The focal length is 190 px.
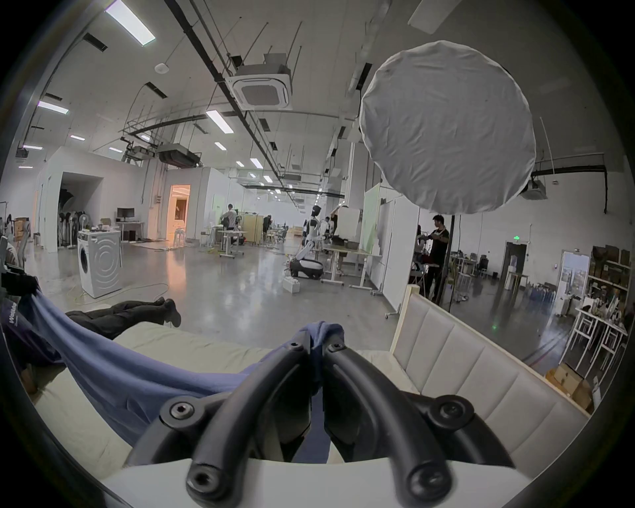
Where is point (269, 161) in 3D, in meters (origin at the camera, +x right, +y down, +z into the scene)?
(-1.910, -3.641, 6.684)

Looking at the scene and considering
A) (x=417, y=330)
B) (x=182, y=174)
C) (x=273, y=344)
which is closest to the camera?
(x=417, y=330)

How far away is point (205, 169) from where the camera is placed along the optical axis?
5.77 meters

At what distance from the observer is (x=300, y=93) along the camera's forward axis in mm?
4069

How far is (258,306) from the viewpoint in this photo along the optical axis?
2380 millimetres

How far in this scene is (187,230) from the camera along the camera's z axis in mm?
5842

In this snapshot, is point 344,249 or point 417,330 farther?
point 344,249

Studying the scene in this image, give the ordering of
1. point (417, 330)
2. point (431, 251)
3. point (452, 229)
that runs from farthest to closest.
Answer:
point (431, 251) > point (452, 229) > point (417, 330)

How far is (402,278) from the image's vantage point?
2500mm

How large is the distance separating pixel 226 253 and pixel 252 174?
12.860 feet

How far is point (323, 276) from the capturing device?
420.1cm

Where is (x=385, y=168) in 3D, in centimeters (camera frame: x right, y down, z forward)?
(34.9, -43.8, 86.1)

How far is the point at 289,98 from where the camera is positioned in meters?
2.48

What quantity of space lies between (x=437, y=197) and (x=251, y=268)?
414.5 centimetres

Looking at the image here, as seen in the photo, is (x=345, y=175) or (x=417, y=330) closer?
(x=417, y=330)

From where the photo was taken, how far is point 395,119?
0.64 meters

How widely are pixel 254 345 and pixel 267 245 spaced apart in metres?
5.49

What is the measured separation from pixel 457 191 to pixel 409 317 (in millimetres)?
641

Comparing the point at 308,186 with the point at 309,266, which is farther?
the point at 308,186

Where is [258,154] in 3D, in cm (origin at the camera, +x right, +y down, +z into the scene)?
(-231.6, -392.2, 647.6)

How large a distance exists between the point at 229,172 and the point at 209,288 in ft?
19.84

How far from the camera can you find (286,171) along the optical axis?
7.54 m

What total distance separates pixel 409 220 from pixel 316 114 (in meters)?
5.15
